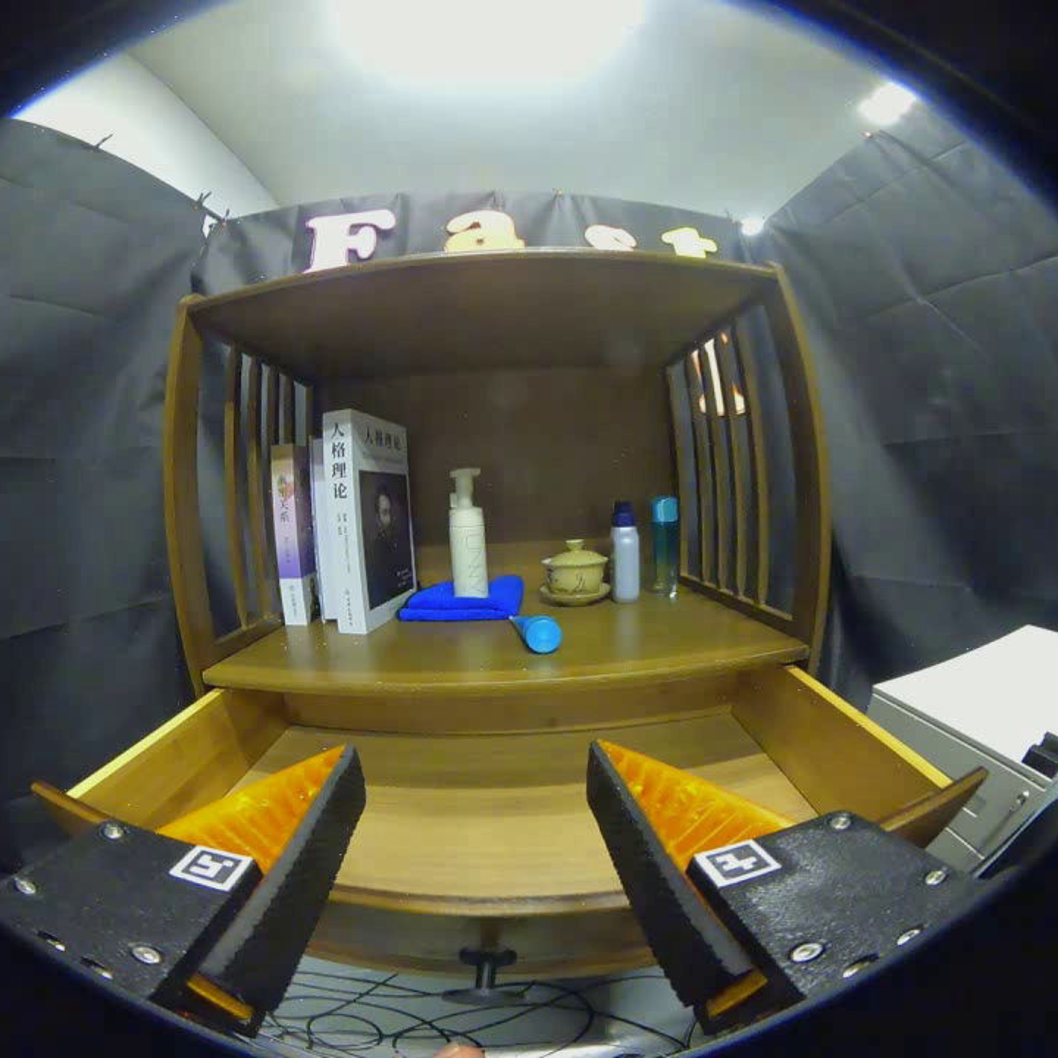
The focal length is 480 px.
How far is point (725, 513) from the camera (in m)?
0.507
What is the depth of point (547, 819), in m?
0.312
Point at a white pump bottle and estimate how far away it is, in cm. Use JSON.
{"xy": [466, 516], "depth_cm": 58.9}
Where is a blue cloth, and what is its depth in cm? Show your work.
Position in the image: (434, 604)
Endpoints: (407, 601), (523, 596)
Size in pixels = √((523 - 407)² + (601 - 596)²) = 116 px
Physical size ≈ 13.8 cm
Depth = focal length × physical size / size in pixels = 480 × 13.8 / 116 = 57.1 cm
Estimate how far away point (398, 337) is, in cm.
49.2
